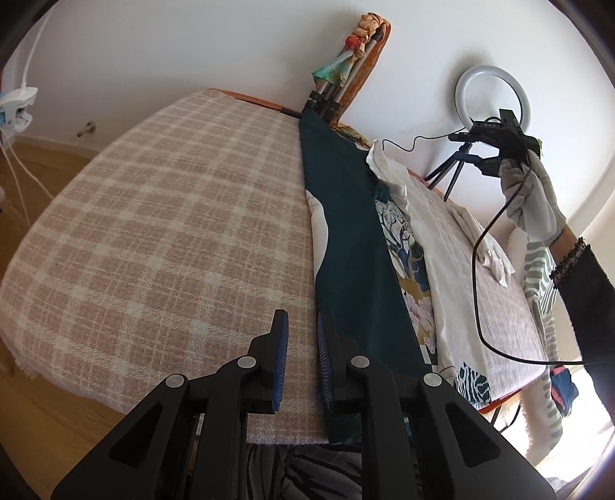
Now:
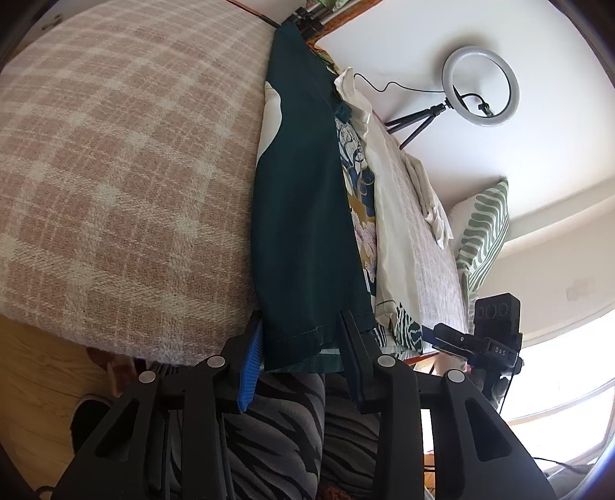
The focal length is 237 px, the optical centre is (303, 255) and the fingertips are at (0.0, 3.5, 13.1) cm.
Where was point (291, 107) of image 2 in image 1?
[334, 210]
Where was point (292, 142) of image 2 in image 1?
[341, 246]
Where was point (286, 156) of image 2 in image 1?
[339, 266]
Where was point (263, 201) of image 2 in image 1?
[326, 314]
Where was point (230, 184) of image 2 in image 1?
[297, 304]
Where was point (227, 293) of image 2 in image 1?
[306, 391]
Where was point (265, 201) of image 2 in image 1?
[327, 314]
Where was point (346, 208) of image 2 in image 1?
[399, 294]
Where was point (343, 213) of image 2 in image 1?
[396, 300]
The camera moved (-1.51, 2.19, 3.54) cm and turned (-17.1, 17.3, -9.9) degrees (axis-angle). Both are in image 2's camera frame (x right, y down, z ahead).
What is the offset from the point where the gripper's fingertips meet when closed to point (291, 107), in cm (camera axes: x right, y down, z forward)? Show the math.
Match in image 1: (334, 210)
Lens distortion: too large to triangulate
Depth ~ 20.0 cm
Right of the camera ~ -1.2 cm
Down from the camera ~ -14.5 cm
Offset = (right, down, depth) - fingertips = (-1.2, -14.5, 20.0) - (0.0, 3.5, 13.1) = (-1.2, -18.0, 6.9) cm
Between the fingers? no
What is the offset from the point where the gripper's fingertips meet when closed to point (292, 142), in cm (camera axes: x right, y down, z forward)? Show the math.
Match in image 1: (341, 246)
Lens distortion: too large to triangulate
Depth ~ 18.1 cm
Right of the camera ~ -1.0 cm
Down from the camera ~ -9.4 cm
Offset = (right, down, depth) - fingertips = (-1.0, -9.4, 18.1) - (0.0, 3.5, 13.1) = (-1.0, -12.9, 5.0) cm
Between the fingers? no
